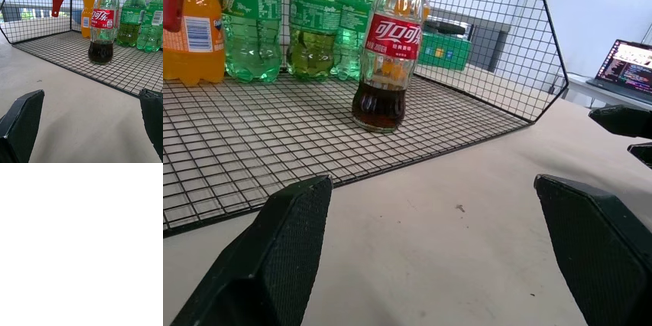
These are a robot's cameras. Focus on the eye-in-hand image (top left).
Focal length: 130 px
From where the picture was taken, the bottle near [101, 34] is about 270 mm away.
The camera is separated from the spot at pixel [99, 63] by 300 mm.
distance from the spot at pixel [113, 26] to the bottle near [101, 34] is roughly 25 mm
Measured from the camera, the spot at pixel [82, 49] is 379 mm away.
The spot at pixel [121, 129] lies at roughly 151 mm from the camera.
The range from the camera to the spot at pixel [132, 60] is 328 mm.
